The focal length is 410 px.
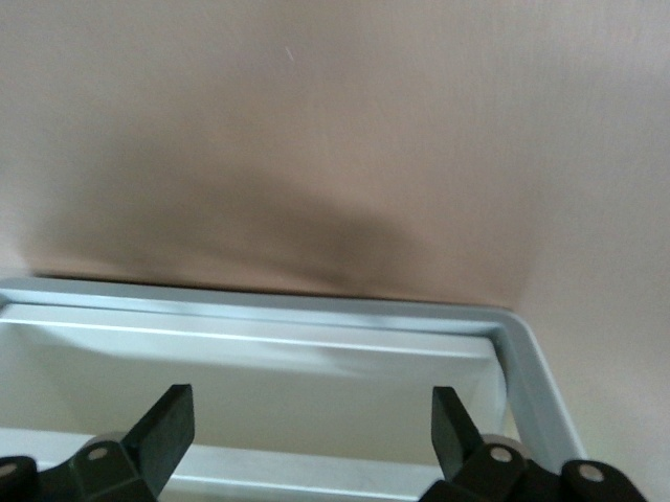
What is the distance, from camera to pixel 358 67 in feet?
0.47

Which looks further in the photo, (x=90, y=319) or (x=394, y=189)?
(x=90, y=319)

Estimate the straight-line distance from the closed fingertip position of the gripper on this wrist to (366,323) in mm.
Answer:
54

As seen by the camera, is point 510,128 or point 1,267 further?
point 1,267

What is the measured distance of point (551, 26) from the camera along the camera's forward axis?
0.430 ft

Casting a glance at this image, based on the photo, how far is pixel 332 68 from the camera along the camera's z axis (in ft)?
0.48

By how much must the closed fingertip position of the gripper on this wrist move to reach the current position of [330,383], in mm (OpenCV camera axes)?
(6, 7, 56)

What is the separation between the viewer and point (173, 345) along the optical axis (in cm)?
21.2

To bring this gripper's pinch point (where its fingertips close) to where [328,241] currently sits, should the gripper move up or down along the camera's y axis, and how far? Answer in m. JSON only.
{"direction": "up", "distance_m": 0.069}

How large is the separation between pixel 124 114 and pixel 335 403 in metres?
0.18

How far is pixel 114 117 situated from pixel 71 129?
0.02m

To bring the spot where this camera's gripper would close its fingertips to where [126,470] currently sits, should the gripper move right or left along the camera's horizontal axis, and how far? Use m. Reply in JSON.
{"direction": "left", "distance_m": 0.042}

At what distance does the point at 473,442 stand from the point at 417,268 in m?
0.09

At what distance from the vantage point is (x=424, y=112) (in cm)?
15.1

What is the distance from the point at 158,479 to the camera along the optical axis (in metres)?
0.12

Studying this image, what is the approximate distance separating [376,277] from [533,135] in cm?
9.3

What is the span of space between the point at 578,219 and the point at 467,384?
0.315 ft

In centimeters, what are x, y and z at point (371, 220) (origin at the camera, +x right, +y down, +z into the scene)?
(1.5, -1.6, 18.2)

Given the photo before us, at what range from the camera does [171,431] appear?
0.430 feet

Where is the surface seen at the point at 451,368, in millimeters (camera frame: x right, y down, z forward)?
(56, 56, 201)

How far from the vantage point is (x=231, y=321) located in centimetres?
20.5

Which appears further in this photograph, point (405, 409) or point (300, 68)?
point (405, 409)

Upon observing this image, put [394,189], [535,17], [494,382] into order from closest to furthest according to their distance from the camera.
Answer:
1. [535,17]
2. [394,189]
3. [494,382]

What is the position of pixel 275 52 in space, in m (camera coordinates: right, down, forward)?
(-0.022, -0.072, 0.144)

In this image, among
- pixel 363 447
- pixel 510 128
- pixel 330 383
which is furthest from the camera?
pixel 363 447

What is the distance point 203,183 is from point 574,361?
216 mm

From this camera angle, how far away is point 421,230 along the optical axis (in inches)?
7.20
